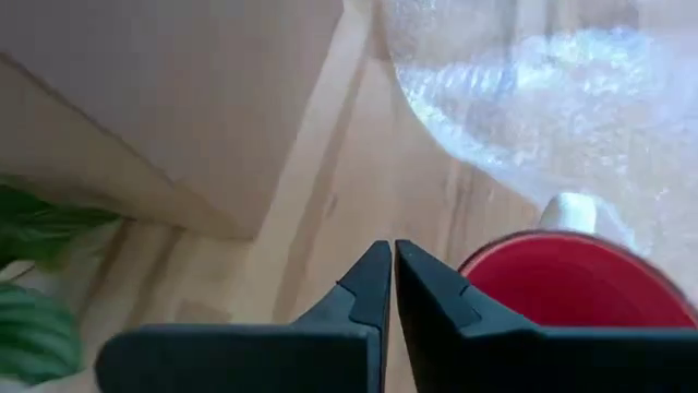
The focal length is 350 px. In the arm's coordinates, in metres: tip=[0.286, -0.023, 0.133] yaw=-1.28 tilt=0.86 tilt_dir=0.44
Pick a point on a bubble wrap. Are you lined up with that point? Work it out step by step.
Bubble wrap: pixel (549, 83)
Spot straight below the gripper: (404, 328)
Error right in the image: about 0.129 m
Error up in the image: about 0.182 m
Image right, in the arm's axes = (cos(yaw), sin(yaw)) = (cos(-1.28), sin(-1.28)) = (0.287, -0.958)
Image up, in the arm's axes = (-sin(yaw), cos(yaw)) = (0.958, 0.287)
Move = error right * image right + error up * image up = 0.129 * (0.287, -0.958) + 0.182 * (0.958, 0.287) = (0.211, -0.071) m
Target = tip + move = (0.286, -0.023) + (0.211, -0.071) = (0.497, -0.094) m
Length of the move = sqrt(0.211^2 + (-0.071)^2) = 0.223 m
Lined up (within 0.02 m)? 0.223 >= 0.02, so no
